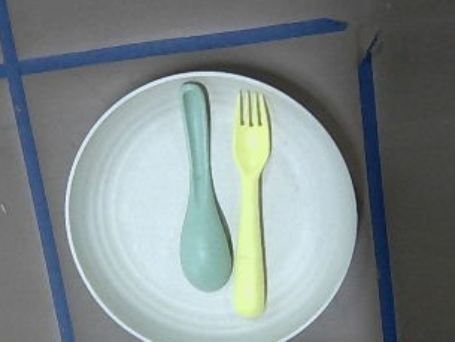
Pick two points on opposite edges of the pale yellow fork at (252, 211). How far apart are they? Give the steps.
Physical size ≈ 16.7 cm
Edge pixels: (252, 91), (252, 318)
Apparent size = 318 - 91 = 227 px
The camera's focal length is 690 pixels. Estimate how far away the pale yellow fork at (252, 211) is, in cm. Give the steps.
Distance = focal length · physical size / apparent size = 690 · 16.7 / 227 = 50.8 cm
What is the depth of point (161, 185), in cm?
50.8
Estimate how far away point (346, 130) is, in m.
0.493
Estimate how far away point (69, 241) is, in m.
0.525
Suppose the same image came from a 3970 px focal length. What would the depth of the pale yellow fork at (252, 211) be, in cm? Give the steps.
Distance = focal length · physical size / apparent size = 3970 · 16.7 / 227 = 292.1 cm
